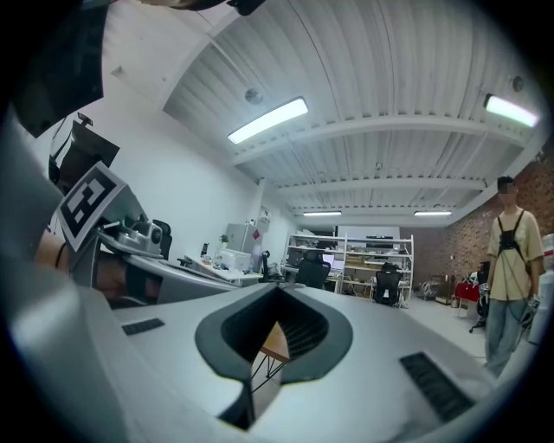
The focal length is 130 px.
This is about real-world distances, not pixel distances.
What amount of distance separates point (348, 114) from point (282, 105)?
97.4 centimetres

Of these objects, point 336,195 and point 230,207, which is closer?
point 230,207

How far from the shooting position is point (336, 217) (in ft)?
14.88

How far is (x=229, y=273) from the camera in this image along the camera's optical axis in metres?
1.39

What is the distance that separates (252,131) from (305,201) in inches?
120.86

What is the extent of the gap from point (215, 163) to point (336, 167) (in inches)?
97.50

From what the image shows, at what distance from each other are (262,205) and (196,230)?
1.67 meters

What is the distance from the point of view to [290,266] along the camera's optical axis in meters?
4.01

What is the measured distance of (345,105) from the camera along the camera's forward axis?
125.2 cm

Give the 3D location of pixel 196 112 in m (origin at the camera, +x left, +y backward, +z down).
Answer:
(1.350, -1.604, -1.782)

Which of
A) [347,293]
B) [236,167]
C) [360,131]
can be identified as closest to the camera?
[360,131]

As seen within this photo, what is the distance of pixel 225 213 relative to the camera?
259.8 cm

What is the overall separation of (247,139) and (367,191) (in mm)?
3088

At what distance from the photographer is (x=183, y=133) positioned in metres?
1.78

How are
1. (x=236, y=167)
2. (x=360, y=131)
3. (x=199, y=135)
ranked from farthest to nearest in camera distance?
(x=236, y=167) > (x=199, y=135) > (x=360, y=131)

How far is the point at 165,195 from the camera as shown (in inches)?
64.79

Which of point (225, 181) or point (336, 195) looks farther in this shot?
point (336, 195)

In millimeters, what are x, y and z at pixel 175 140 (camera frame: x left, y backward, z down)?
(1745, -1681, -1330)

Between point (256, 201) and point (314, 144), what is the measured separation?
189.1cm

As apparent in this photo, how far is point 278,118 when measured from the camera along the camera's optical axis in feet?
4.19

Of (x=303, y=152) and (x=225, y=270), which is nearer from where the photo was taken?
(x=225, y=270)

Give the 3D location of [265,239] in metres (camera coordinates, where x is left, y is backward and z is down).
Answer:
(0.327, -3.373, 0.542)

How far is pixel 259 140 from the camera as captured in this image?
7.136ft
